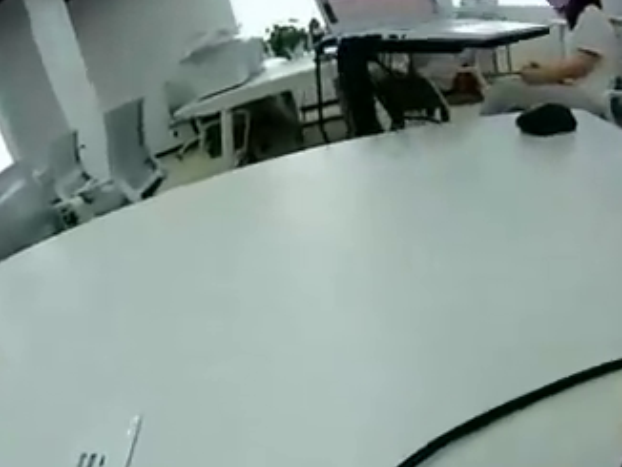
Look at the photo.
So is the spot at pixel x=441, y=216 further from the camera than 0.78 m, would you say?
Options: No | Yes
No

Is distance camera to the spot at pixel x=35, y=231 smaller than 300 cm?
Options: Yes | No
Yes

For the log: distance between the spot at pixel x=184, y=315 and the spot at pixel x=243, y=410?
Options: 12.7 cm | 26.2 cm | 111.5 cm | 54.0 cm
12.7 cm

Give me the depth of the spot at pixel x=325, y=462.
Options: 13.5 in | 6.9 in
6.9 in

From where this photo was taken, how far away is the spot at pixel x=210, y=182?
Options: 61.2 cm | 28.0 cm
61.2 cm

